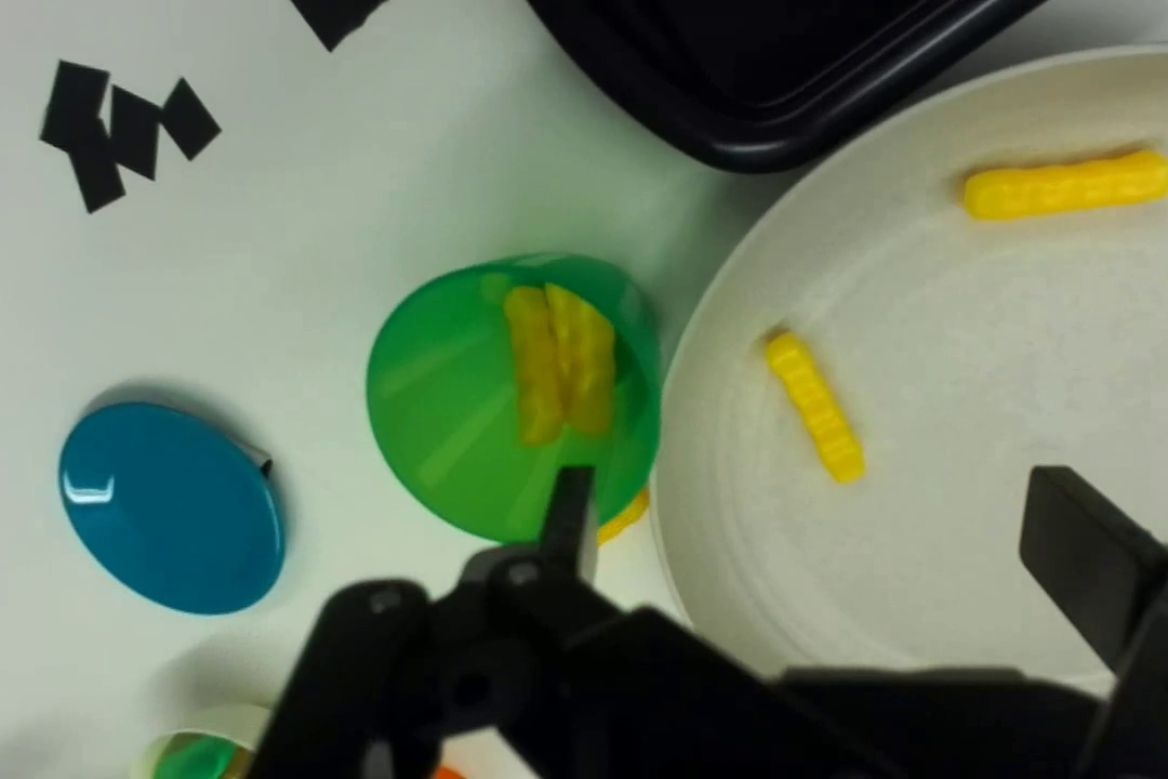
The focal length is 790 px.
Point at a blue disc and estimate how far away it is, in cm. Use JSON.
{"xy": [174, 509], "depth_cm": 32.6}
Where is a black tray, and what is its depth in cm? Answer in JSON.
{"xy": [779, 98], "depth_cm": 23.9}
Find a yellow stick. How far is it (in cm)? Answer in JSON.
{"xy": [1071, 187], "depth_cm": 22.5}
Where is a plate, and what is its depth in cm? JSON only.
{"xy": [963, 357], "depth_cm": 25.8}
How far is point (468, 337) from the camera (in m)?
0.254
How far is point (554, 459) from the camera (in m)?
0.245
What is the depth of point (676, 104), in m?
0.216
